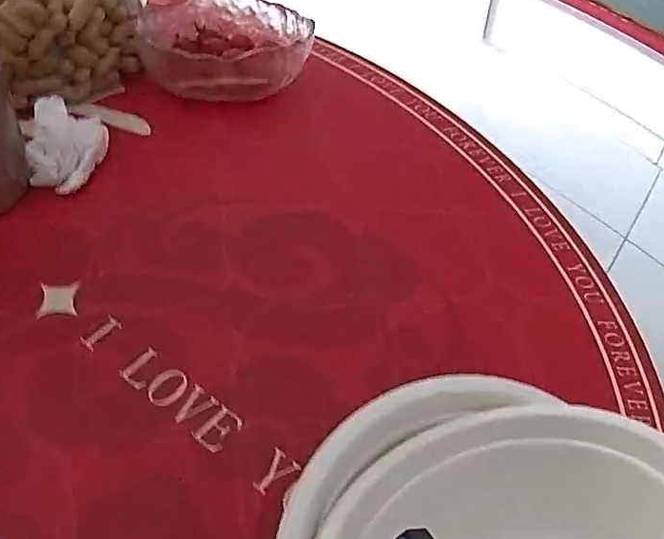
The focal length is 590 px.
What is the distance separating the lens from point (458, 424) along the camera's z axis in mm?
165

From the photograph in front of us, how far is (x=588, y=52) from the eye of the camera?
1337 millimetres

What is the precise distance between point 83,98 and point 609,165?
1256 mm

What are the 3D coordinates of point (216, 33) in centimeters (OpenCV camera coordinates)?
(-8.0, -18.7, 42.6)

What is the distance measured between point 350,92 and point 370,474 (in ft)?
1.088

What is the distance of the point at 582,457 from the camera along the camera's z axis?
6.64 inches

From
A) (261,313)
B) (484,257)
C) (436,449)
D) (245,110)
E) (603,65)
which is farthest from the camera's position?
(603,65)

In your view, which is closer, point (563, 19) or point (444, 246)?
point (444, 246)

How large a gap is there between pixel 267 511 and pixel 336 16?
1.715 metres

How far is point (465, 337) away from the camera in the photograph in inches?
10.65

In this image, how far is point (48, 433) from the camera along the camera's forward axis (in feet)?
0.671

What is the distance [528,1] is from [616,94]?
0.317 m

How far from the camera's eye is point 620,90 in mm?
1336

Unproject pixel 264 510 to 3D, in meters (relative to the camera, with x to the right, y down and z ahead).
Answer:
(-0.023, 0.087, 0.198)

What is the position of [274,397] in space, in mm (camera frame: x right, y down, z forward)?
(-23, 52, 232)

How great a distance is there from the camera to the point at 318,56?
0.468 metres

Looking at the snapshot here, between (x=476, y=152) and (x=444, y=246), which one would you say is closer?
(x=444, y=246)

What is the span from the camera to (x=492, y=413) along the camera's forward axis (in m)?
0.170

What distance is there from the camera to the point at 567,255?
328mm

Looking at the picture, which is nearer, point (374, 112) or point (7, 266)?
point (7, 266)

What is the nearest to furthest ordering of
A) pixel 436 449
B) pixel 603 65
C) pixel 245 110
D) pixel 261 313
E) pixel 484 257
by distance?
pixel 436 449 < pixel 261 313 < pixel 484 257 < pixel 245 110 < pixel 603 65

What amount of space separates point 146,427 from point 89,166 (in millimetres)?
174

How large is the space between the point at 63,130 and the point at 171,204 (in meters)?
0.079
